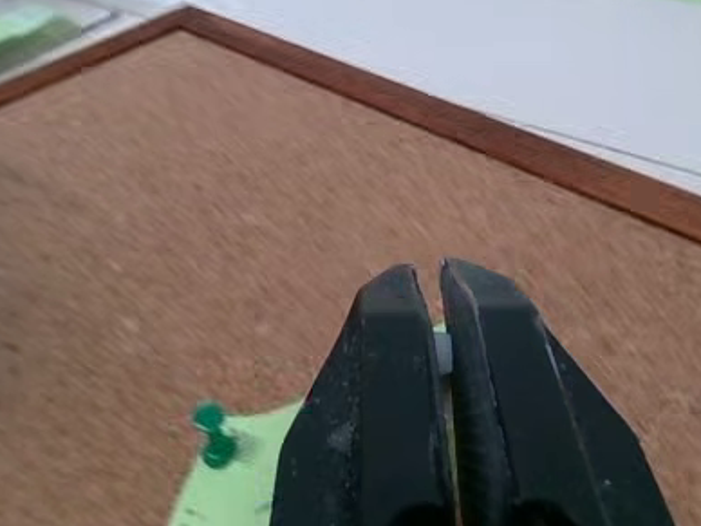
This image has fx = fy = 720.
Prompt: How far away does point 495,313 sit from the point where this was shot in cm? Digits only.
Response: 8.0

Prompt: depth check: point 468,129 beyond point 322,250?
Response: Yes

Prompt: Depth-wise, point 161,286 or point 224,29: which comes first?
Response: point 161,286

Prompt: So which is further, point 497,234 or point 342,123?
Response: point 342,123

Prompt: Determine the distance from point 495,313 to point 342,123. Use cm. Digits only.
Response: 18.1

